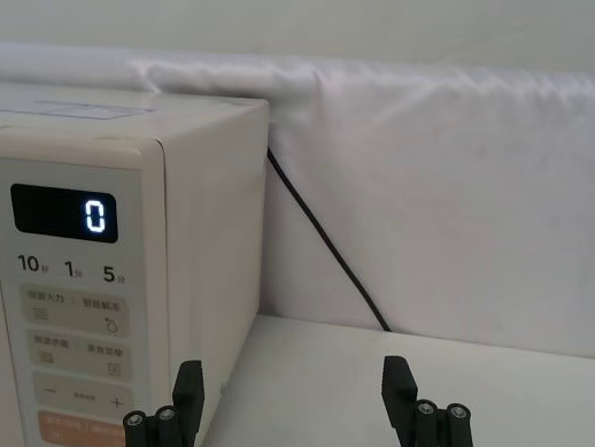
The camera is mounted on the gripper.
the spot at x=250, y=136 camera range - 15.4 inches.
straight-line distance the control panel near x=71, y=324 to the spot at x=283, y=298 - 13.6 inches.
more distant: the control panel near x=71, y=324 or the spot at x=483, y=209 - The spot at x=483, y=209.
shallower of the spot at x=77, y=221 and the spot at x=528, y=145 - The spot at x=77, y=221.
